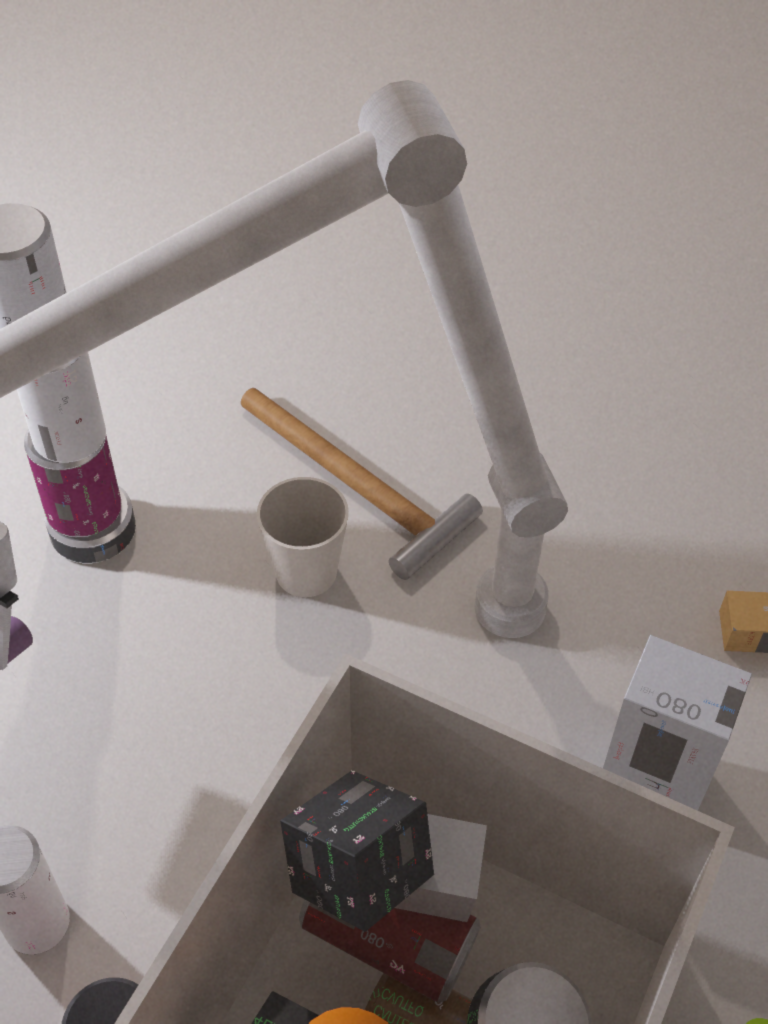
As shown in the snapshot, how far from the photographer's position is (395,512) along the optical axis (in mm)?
1322

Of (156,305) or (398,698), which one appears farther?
(398,698)

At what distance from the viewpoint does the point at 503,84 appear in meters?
1.801

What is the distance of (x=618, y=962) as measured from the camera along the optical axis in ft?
3.495

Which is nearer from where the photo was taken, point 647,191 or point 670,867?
point 670,867

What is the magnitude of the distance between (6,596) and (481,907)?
1.499ft

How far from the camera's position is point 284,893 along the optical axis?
3.479 feet

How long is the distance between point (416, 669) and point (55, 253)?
491 mm

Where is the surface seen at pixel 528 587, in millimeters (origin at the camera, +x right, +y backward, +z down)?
(132, -1217, 69)

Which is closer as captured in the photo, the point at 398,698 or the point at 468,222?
the point at 468,222

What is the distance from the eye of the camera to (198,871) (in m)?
1.112

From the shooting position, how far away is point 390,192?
799 mm

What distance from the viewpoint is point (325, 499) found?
126.0 centimetres

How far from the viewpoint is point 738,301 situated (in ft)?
5.065

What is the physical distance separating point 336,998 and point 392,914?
0.437 feet

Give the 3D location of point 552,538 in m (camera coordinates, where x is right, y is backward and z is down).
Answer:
(0.168, -1.329, 0.026)

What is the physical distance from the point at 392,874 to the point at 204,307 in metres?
0.827
